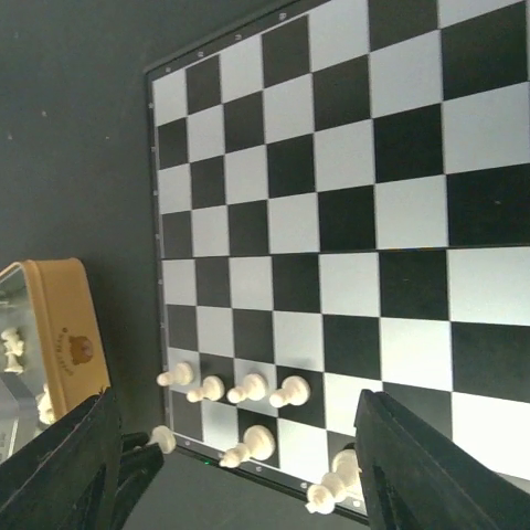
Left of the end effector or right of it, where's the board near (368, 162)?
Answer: right
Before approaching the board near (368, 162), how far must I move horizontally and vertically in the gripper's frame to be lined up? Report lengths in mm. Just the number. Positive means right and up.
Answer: 64, 25
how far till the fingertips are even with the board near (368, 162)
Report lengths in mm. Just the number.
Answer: 140
